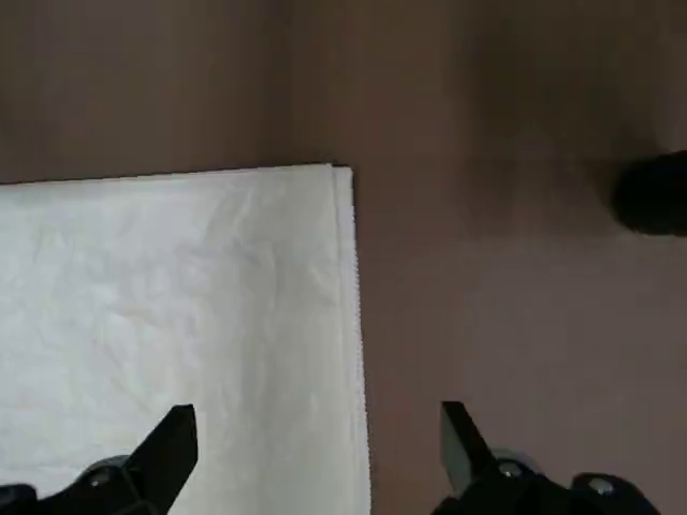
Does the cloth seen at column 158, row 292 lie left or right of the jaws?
Left
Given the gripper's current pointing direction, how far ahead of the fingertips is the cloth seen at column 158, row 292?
0.368 metres
